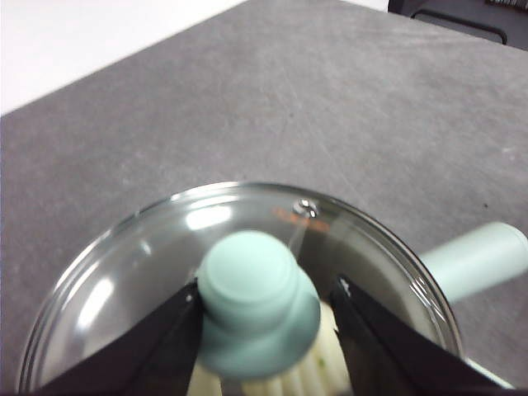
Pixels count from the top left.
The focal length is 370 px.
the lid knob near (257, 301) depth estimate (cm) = 10.8
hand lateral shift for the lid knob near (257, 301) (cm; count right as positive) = -0.5
